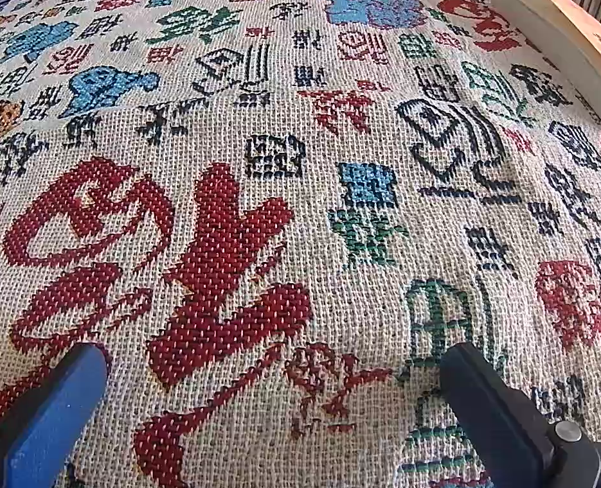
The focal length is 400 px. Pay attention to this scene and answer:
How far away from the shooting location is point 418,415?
102 mm

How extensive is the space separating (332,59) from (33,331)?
0.20 meters

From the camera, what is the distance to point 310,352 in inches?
4.46

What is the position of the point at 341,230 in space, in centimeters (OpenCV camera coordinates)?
(1.4, -0.5, 13.8)

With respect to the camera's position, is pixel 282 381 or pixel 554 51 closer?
pixel 282 381

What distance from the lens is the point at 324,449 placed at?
0.10 metres

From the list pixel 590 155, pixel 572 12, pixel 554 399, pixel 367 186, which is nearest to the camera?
pixel 554 399

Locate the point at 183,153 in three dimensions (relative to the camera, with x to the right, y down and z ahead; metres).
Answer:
(-0.048, -0.037, 0.154)

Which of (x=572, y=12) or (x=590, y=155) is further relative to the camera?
(x=572, y=12)

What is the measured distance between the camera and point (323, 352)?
113mm

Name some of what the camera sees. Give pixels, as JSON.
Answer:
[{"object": "book", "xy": [600, 61]}]

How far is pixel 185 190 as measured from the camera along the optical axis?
5.74 inches

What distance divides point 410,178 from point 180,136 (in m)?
0.10

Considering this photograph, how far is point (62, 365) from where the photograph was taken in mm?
86

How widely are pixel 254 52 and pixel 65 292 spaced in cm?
16.2

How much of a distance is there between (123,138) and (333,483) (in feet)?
0.50

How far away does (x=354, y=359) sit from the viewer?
0.368 feet

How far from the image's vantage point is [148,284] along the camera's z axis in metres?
0.12
